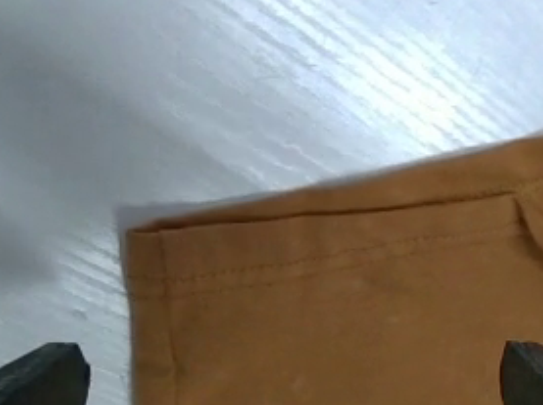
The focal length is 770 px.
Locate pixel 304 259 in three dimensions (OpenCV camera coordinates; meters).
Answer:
(0.008, 0.014, 0.186)

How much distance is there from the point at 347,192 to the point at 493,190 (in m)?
0.042

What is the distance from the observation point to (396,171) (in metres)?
0.187

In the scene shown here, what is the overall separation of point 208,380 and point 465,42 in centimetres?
10.2

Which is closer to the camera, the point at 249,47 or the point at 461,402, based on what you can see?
the point at 249,47

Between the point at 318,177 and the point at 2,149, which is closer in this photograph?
the point at 2,149

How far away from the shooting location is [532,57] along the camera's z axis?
7.40 inches

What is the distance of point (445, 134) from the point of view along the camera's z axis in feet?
0.616

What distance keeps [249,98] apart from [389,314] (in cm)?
7.0

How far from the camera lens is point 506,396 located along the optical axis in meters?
0.144

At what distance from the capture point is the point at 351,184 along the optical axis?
184 millimetres

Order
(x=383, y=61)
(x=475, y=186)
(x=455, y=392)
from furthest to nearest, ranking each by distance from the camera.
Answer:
(x=455, y=392) → (x=475, y=186) → (x=383, y=61)

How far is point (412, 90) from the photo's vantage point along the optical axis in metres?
0.181

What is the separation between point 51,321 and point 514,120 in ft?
0.399

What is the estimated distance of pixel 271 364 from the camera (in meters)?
0.194

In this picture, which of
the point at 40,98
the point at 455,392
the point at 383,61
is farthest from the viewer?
the point at 455,392

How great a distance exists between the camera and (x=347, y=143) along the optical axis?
18.0 centimetres

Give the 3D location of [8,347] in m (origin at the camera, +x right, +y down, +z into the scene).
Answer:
(-0.058, 0.032, 0.170)

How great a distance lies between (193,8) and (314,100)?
0.110ft

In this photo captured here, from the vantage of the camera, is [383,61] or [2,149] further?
[383,61]

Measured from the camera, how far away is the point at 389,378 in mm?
208

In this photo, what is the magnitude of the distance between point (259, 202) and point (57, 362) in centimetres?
6.1

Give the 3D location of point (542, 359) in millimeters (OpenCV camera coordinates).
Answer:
(47, 27, 128)
